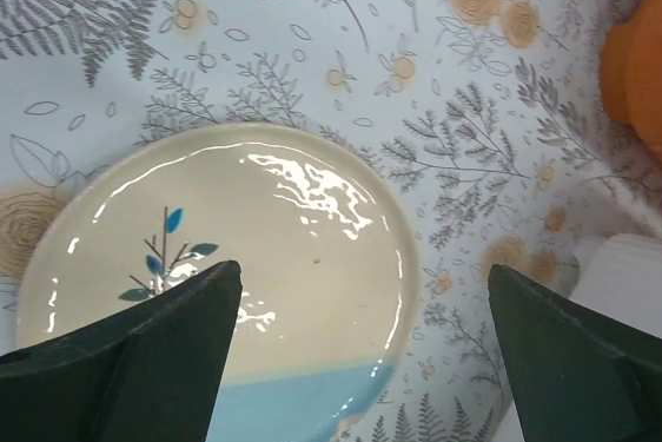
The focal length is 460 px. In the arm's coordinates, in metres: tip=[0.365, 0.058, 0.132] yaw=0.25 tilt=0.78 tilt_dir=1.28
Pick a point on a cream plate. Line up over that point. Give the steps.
Cream plate: at (276, 199)
Where the gripper would land: (269, 207)
Error right in the image ≈ 0.003 m
Error up in the image ≈ 0.004 m
Image right, in the arm's axes = (cos(yaw), sin(yaw)) = (cos(0.25), sin(0.25)) = (0.969, 0.247)
Image up, in the arm's axes = (-sin(yaw), cos(yaw)) = (-0.247, 0.969)
Move = error right × image right + error up × image up = 0.003 × (0.969, 0.247) + 0.004 × (-0.247, 0.969) = (0.002, 0.005) m
Target = tip + move = (0.365, 0.058) + (0.002, 0.005) = (0.367, 0.063) m
Length of the move = √(0.002² + 0.005²) = 0.005 m
Already lined up (within 0.02 m)? 0.005 < 0.02, so yes
